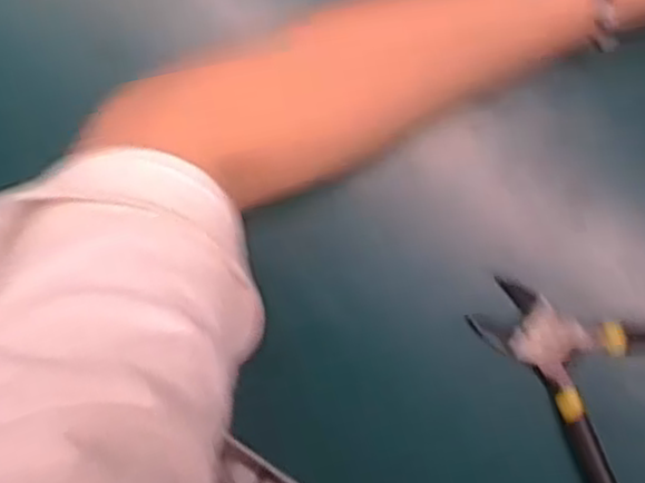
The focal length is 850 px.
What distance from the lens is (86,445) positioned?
200 mm

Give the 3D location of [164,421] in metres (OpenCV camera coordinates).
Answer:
(-0.040, 0.045, 0.222)

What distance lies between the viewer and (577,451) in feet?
1.18

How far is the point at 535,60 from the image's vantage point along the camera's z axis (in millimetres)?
353

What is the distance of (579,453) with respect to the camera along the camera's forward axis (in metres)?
0.36

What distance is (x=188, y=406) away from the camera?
235mm

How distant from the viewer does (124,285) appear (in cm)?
24.3

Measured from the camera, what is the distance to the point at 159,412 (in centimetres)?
22.2

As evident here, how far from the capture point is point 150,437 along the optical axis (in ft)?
0.71

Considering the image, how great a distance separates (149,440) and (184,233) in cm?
7.0

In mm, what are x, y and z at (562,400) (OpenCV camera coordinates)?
(98, 64, 356)

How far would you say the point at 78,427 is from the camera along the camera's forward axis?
0.660 ft

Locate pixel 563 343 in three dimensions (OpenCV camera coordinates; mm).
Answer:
(98, 41, 351)
